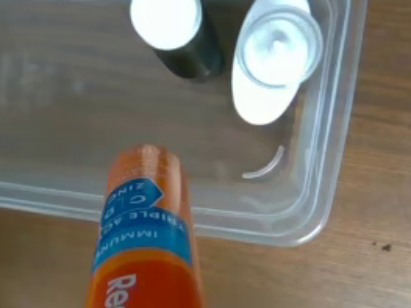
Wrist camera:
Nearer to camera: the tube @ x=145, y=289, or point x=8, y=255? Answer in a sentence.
Of the tube @ x=145, y=289 and point x=8, y=255, the camera is closer to the tube @ x=145, y=289.
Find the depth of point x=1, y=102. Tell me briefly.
The picture puts point x=1, y=102 at a depth of 35.8 cm.
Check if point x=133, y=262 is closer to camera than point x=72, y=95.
yes
